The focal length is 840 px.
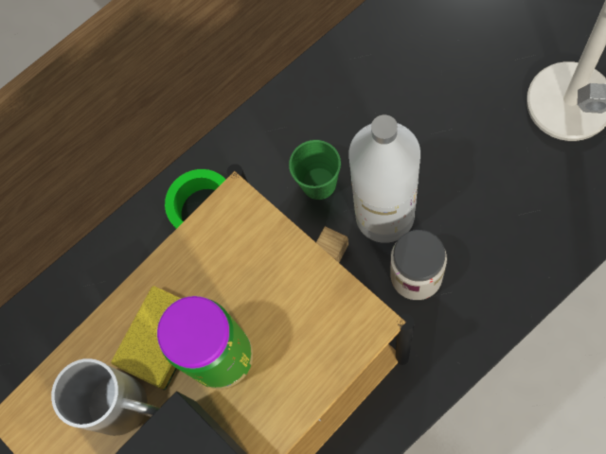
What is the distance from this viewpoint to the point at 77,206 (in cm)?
161.1

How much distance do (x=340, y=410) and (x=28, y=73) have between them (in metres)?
0.67

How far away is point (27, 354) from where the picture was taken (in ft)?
4.09

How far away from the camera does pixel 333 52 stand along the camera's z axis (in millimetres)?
1353

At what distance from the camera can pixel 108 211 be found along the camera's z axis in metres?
1.71

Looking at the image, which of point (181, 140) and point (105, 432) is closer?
point (105, 432)

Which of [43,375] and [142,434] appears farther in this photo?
[43,375]

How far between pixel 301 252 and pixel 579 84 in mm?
510

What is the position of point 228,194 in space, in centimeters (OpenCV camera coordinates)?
(-9.0, -4.0, 102.3)

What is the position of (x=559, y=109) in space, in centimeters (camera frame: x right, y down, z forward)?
(38.6, -17.8, 127.1)

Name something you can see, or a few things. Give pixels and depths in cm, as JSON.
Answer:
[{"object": "jar", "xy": [418, 264], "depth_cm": 111.4}, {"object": "bottle", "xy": [384, 179], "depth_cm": 101.8}, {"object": "cube", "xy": [332, 243], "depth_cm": 121.6}, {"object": "nut", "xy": [595, 98], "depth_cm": 100.9}]

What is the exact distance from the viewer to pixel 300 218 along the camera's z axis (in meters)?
1.27

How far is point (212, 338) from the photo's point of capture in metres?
0.81

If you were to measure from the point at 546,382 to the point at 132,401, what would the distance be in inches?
57.61

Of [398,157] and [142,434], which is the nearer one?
[142,434]

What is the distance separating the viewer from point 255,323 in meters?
0.97

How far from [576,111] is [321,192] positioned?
1.329ft

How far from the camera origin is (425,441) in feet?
6.78
